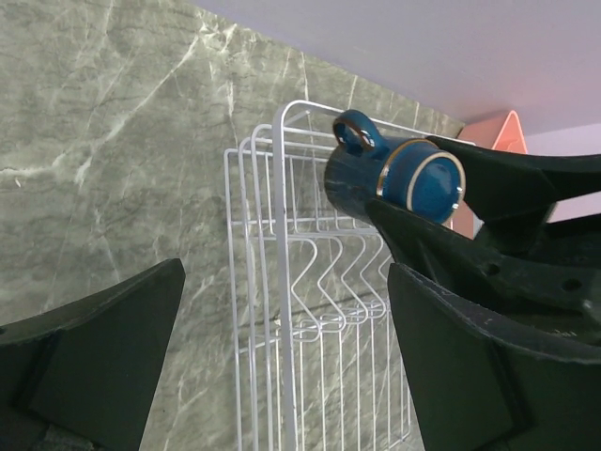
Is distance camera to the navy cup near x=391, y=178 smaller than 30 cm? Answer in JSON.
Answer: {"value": true}
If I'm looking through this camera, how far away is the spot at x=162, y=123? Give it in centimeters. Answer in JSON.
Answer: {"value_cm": 29.8}
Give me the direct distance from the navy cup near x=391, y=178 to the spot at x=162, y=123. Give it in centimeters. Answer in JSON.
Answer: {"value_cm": 19.1}
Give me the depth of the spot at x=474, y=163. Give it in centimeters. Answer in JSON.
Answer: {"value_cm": 24.0}
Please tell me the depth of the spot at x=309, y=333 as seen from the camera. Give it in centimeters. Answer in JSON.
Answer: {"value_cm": 40.8}
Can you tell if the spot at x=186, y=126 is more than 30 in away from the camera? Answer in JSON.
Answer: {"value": false}
